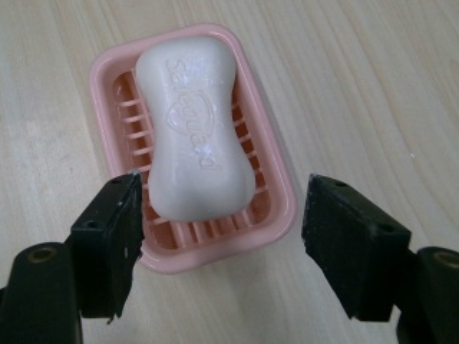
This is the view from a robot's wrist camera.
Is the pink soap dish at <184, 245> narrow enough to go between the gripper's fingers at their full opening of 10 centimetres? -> Yep.
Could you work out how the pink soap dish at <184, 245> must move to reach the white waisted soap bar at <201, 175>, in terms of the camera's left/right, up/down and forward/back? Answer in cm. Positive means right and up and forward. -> (0.8, 3.5, -1.8)
